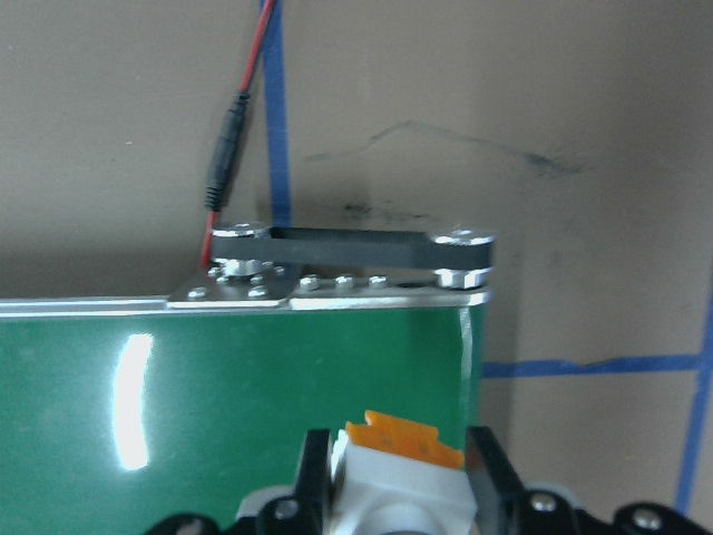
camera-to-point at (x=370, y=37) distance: 245 millimeters.
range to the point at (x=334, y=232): 228 millimeters.
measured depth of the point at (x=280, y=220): 266 millimeters.
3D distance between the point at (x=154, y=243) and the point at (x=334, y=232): 104 millimeters.
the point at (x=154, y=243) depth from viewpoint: 268 millimeters.
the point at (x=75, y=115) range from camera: 251 millimeters.
